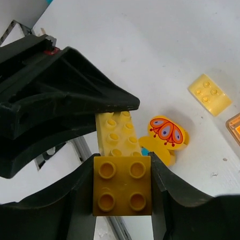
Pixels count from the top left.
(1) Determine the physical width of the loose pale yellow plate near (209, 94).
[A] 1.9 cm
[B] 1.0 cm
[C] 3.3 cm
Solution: C
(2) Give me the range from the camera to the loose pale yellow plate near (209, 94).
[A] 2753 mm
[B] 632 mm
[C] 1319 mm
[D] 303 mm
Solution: D
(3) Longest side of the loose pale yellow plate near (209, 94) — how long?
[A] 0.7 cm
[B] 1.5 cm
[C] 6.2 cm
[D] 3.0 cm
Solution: C
